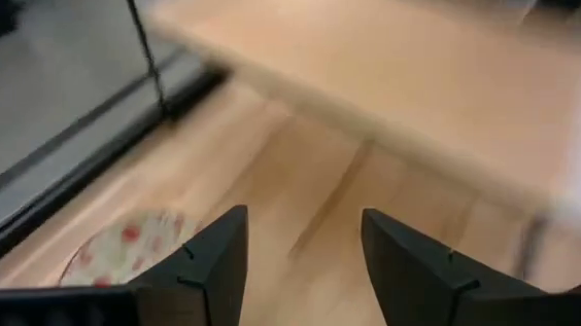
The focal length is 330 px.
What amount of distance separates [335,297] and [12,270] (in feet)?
1.021

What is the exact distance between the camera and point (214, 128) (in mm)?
443

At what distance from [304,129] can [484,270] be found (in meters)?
0.389

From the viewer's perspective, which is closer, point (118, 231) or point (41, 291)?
point (41, 291)

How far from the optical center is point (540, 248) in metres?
0.355

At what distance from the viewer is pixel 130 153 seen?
40.6 cm

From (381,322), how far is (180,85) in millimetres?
401

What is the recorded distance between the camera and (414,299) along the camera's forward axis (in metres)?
0.074

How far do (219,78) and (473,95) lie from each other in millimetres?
356

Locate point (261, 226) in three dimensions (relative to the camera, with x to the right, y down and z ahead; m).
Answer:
(-0.031, 0.067, 0.352)

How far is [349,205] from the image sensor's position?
14.86 inches

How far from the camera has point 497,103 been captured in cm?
27.0

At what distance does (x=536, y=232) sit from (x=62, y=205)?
0.520 meters

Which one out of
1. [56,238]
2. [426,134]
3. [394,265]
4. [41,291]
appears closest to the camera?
[41,291]

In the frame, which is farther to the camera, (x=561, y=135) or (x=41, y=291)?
(x=561, y=135)

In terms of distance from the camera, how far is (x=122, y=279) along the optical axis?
311 millimetres

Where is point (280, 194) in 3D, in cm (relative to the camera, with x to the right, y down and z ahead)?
(-1.2, 3.6, 38.0)

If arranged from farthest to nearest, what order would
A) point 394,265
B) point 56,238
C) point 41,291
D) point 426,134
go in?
1. point 56,238
2. point 426,134
3. point 394,265
4. point 41,291

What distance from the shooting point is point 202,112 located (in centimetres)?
46.0

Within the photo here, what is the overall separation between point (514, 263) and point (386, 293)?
0.333 meters

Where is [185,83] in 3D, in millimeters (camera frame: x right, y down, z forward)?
(-156, -118, 492)

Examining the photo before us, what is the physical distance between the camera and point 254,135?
0.439 metres
